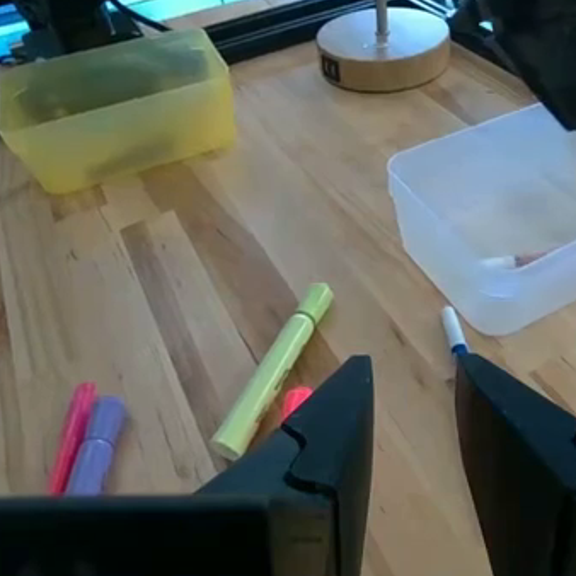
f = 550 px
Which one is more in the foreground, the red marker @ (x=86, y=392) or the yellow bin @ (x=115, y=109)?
The red marker, I think.
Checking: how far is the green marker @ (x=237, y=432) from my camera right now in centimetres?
Depth: 28.6 cm.
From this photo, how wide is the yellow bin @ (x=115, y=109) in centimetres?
Looks like 17.9 cm.
